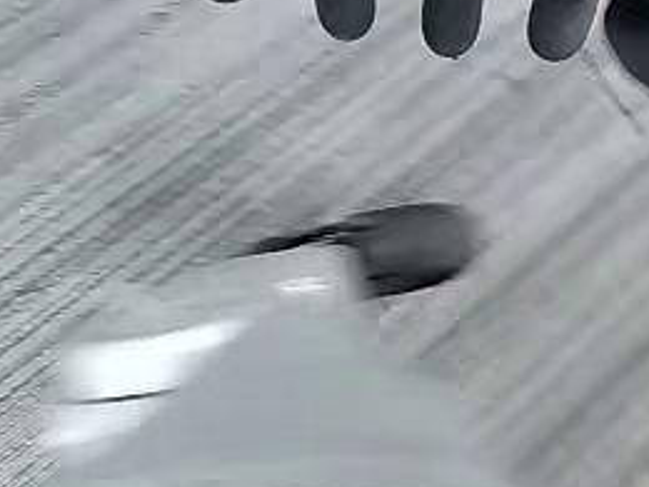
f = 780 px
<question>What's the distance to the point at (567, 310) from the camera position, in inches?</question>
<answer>roughly 25.7 in</answer>
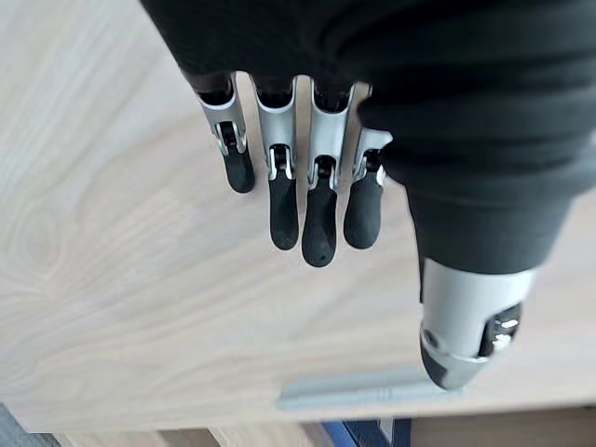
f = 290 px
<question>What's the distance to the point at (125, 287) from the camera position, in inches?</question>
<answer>roughly 10.5 in</answer>
